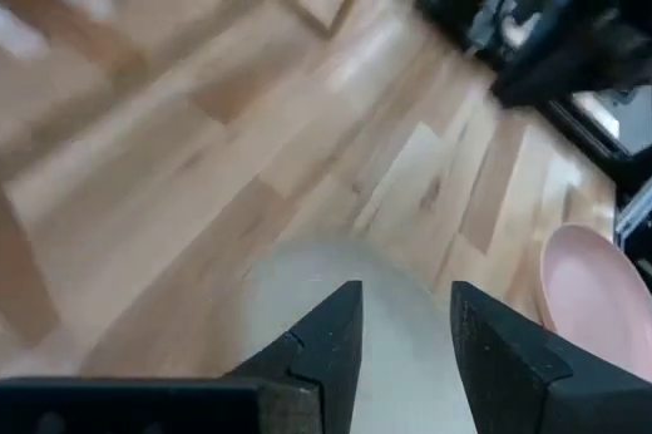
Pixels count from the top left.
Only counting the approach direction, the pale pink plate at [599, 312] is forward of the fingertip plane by 12.0 inches.
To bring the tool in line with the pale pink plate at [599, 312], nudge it right.
